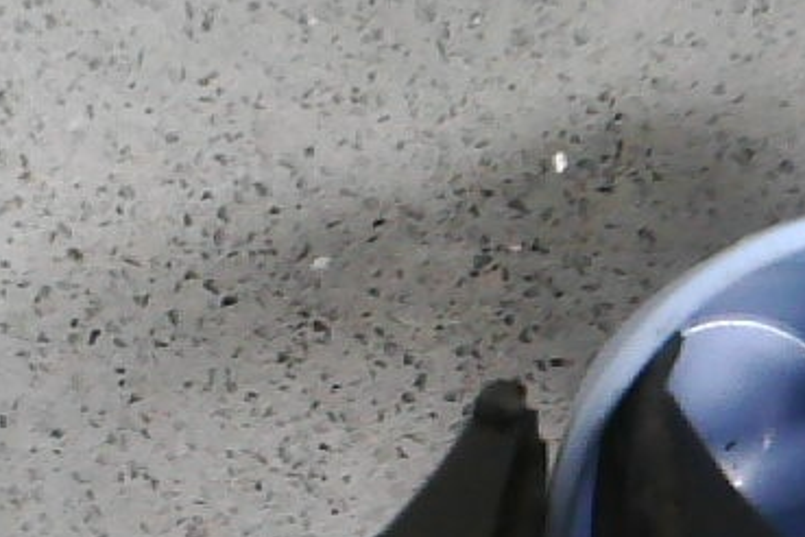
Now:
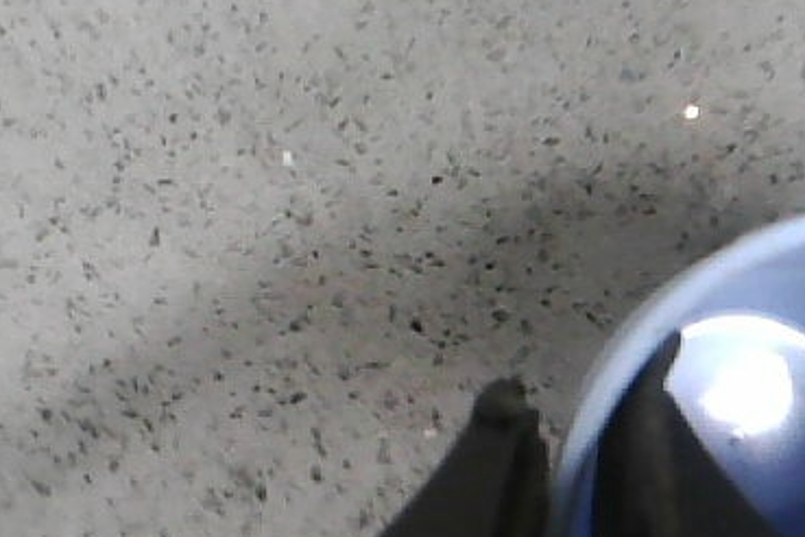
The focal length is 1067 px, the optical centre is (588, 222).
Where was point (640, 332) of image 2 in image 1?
moved
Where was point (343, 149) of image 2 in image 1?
out of view
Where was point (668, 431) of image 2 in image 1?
on the gripper
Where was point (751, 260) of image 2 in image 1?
moved
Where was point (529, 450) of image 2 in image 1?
on the gripper
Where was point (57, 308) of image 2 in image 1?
out of view
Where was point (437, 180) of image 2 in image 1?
out of view
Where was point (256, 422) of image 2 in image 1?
out of view
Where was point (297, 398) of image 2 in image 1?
out of view
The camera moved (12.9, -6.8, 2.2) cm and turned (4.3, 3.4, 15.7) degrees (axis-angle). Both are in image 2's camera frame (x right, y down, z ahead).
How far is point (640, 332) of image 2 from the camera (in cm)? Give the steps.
Same point in image 1: it moved, so can't triangulate
Depth ≈ 11.2 cm
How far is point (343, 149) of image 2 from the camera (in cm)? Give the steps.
Same point in image 1: out of view, so can't triangulate
Depth ≈ 21.6 cm
